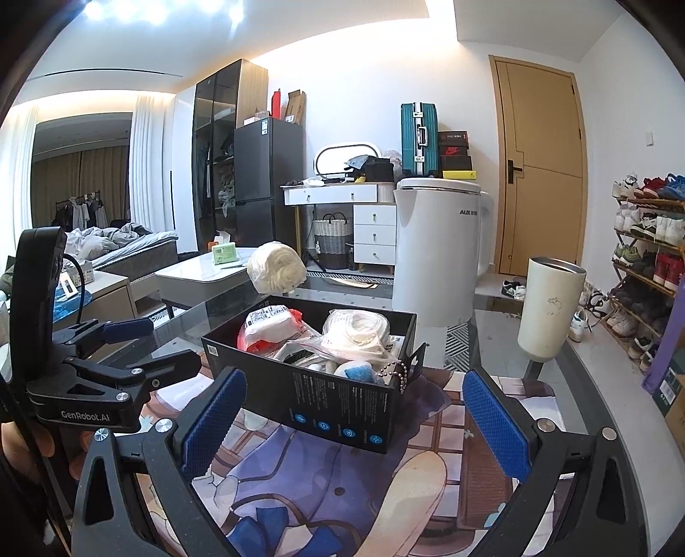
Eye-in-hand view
Find the depth of the spot at pixel (317, 410). Use meters. -> 0.19 m
I want to know how far the spot at pixel (564, 171) is from the spot at pixel (216, 334). Use meters. -> 2.73 m
How far from the camera would you say the spot at pixel (460, 323) is, in meters? -> 0.41 m
For this image, is the camera closer to the spot at pixel (339, 224) or not, when compared with the spot at pixel (216, 334)? -> no
Is the spot at pixel (564, 171) or is the spot at pixel (183, 126) the farther one from the camera? -> the spot at pixel (183, 126)
What's the distance from my viewpoint to the spot at pixel (203, 222), in meters? -> 2.64 m
